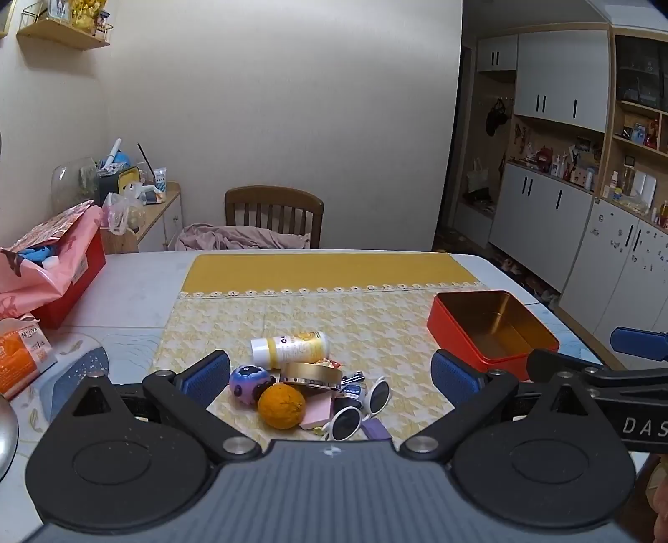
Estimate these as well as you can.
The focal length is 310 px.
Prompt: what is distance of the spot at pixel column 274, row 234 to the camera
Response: It's 1.186 m away.

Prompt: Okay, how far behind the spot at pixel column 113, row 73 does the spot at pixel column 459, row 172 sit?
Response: Just about 2.178 m.

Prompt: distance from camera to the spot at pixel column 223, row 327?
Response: The spot at pixel column 223, row 327 sits about 0.498 m away.

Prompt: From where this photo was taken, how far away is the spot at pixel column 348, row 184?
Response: The depth is 1.408 m.

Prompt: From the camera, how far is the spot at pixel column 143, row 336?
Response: It's about 0.450 m away.

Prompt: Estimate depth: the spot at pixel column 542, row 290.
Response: Somewhere near 2.139 m.

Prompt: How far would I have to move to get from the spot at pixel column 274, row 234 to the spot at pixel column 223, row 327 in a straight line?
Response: 0.732 m

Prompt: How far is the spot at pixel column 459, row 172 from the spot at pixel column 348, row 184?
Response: 2.222 m

